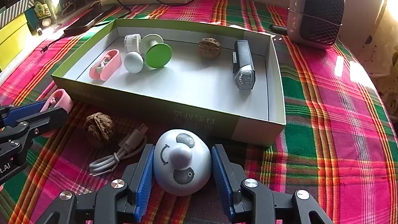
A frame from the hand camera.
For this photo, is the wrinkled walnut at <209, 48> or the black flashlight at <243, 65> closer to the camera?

The black flashlight

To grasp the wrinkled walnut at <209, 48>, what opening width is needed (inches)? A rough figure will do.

~1 in

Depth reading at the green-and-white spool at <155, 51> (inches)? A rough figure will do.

~8 in

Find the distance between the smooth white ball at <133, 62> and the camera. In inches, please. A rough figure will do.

~8 in

